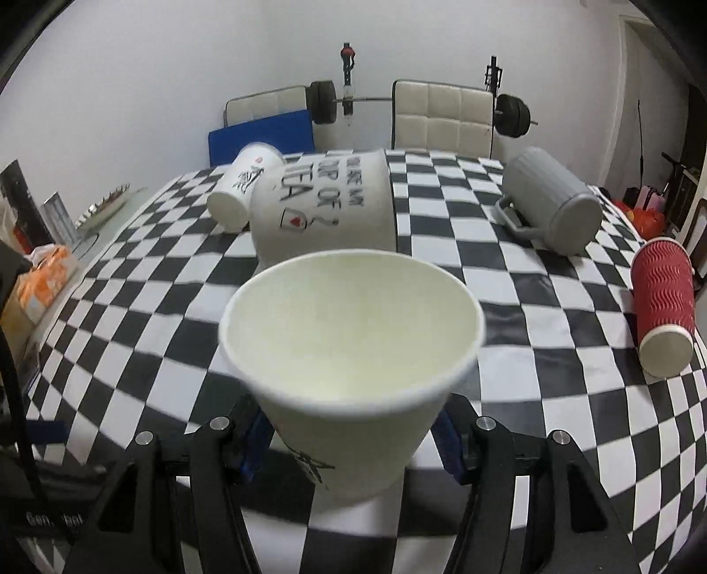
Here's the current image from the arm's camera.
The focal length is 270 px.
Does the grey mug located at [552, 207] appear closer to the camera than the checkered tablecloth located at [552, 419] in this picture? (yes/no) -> no
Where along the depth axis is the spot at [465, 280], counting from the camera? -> 0.200 metres
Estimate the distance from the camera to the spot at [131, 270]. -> 0.246 metres
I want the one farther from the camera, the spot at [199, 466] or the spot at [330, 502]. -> the spot at [330, 502]
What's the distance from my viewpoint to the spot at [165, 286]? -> 0.221 metres
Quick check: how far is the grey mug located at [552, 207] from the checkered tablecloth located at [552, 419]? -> 0.179 metres
